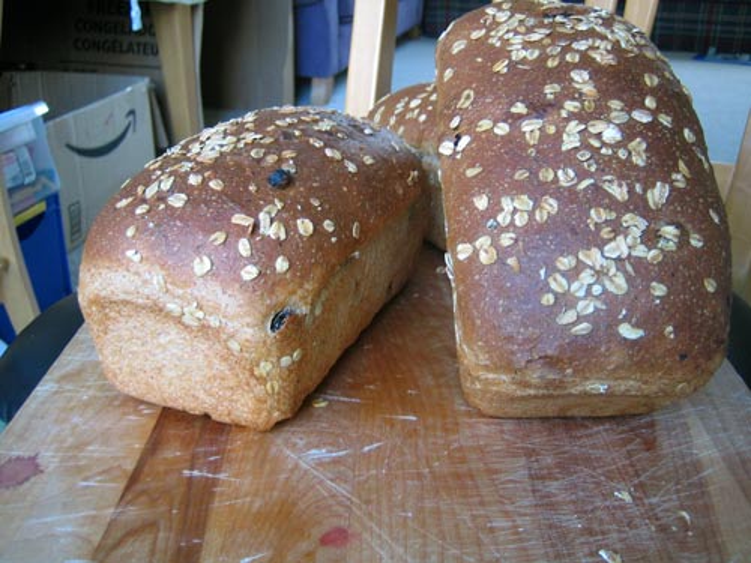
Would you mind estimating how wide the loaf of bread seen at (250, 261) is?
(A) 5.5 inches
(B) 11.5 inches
A

